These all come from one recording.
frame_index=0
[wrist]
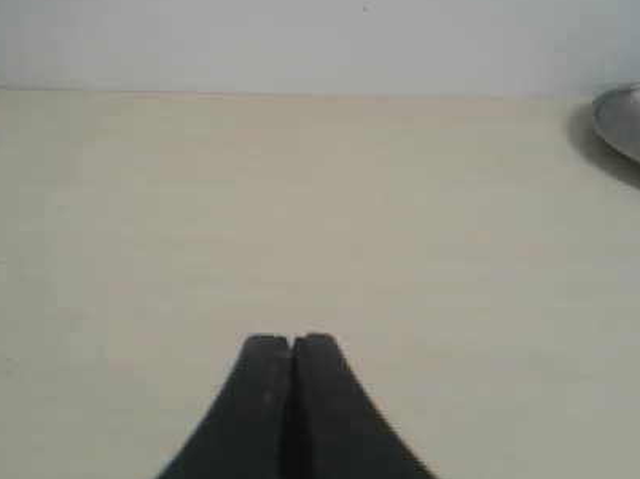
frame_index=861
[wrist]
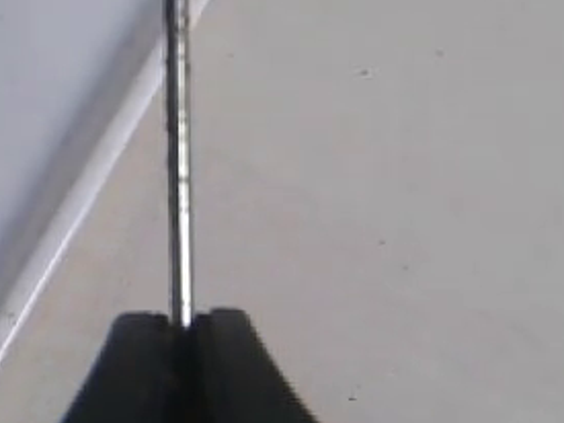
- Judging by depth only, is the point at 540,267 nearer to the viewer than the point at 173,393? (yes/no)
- No
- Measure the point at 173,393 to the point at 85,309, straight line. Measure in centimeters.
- 15.8 centimeters
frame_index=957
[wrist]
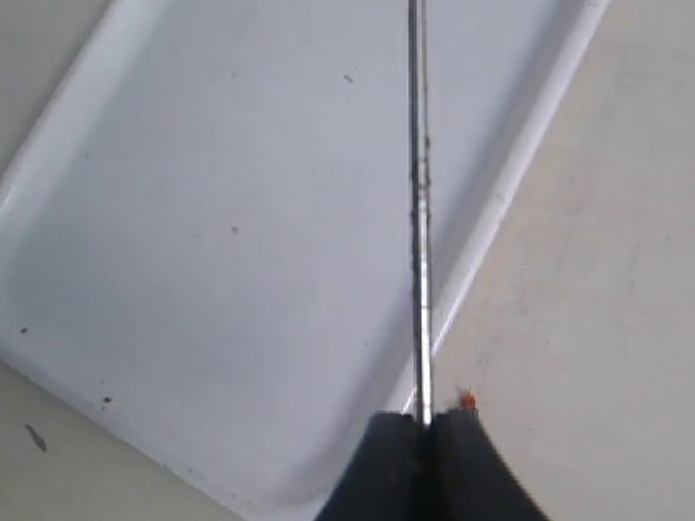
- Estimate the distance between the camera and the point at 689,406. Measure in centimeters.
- 20.3 centimeters
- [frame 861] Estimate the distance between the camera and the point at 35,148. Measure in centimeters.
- 26.8 centimeters
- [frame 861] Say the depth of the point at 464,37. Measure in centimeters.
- 27.6 centimeters
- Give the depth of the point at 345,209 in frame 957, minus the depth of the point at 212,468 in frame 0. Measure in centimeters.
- 18.3 centimeters
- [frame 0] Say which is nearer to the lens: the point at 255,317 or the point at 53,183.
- The point at 255,317
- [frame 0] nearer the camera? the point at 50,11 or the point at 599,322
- The point at 599,322
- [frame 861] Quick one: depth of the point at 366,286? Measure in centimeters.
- 25.6 centimeters
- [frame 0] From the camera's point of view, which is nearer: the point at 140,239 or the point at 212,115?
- The point at 140,239
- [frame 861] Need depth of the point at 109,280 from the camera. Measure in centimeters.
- 25.7 centimeters
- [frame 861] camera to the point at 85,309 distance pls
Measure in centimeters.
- 25.5 centimeters
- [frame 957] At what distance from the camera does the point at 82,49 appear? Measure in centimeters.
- 33.3 centimeters
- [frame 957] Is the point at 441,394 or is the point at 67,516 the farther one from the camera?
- The point at 67,516
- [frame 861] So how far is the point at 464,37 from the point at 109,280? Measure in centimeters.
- 11.4 centimeters
